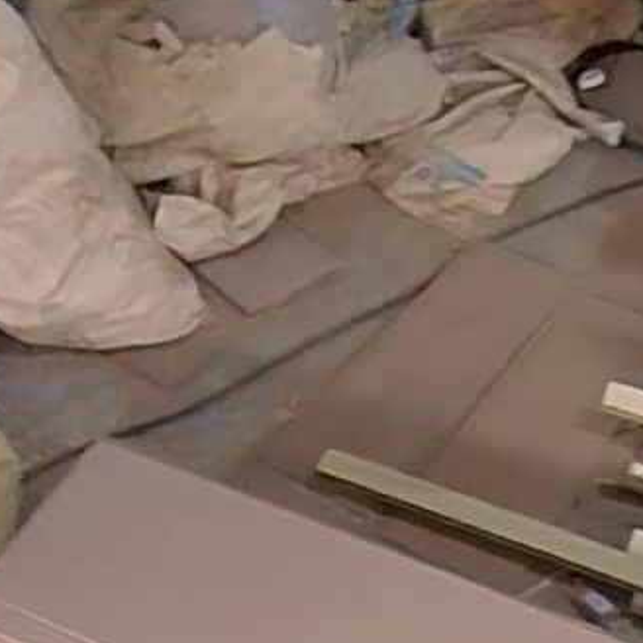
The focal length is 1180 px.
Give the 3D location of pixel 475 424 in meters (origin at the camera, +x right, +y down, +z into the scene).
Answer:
(0.229, 0.153, 1.742)

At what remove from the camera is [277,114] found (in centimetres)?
179.2

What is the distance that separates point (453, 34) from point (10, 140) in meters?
0.987

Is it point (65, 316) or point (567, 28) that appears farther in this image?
point (567, 28)

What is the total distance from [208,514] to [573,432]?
1.874ft

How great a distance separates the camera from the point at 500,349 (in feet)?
5.991

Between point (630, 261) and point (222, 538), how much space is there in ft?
2.963

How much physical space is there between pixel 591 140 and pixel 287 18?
1.956 feet

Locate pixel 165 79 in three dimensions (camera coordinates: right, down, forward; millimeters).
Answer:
(-235, -367, 1810)

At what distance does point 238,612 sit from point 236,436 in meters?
0.421

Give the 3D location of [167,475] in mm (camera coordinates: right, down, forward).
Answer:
(-188, 189, 1461)

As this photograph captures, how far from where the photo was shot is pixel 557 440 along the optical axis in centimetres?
169.1

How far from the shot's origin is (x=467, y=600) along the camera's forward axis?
132.2cm

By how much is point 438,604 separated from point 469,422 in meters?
0.464

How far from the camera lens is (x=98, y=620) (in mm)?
1350

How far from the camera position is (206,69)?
176.8 centimetres

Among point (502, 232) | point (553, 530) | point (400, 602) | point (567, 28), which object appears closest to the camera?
point (400, 602)

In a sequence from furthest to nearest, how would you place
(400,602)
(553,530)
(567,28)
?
(567,28)
(553,530)
(400,602)

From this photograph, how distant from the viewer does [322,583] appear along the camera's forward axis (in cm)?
134.8

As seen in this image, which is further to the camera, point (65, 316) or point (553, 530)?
point (65, 316)

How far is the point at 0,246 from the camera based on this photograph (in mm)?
1640

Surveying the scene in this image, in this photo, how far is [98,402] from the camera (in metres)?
1.793

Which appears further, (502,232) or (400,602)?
(502,232)
